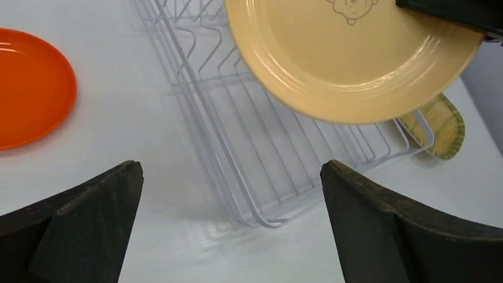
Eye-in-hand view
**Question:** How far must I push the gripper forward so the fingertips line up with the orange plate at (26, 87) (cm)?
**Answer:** 18.3 cm

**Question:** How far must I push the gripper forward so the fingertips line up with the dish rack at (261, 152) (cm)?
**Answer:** 18.2 cm

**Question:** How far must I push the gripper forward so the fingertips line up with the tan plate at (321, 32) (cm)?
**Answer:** 12.5 cm

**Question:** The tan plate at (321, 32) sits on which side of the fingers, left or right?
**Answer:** right

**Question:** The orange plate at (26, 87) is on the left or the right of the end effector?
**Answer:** left

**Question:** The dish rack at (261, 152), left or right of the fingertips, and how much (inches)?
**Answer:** 1.2 in to the right

